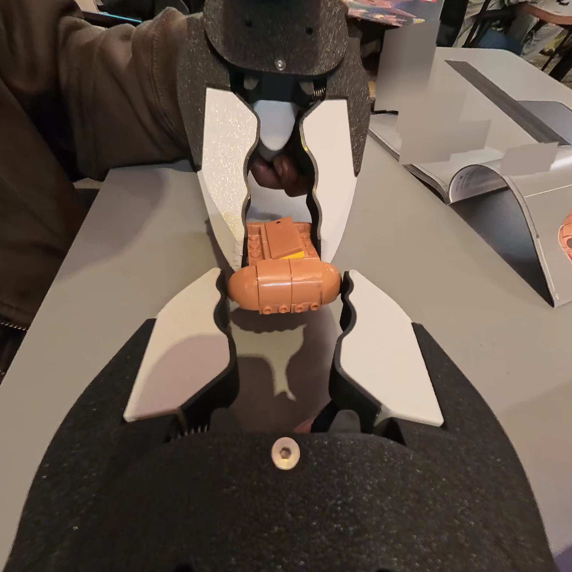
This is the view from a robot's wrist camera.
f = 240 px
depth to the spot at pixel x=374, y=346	8.0 cm
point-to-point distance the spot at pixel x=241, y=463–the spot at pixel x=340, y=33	18.6 cm
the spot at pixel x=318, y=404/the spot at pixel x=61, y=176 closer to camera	The spot at pixel x=318, y=404
